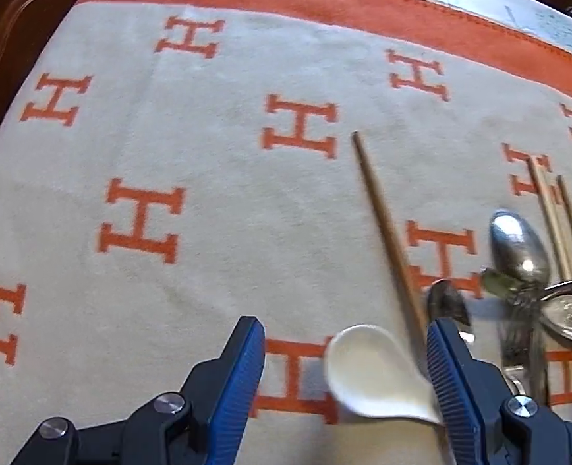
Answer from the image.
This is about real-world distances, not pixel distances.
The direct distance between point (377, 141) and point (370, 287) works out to 97 millimetres.
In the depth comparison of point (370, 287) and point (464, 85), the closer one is point (370, 287).
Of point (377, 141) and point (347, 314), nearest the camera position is point (347, 314).
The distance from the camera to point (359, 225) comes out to 228 millimetres.
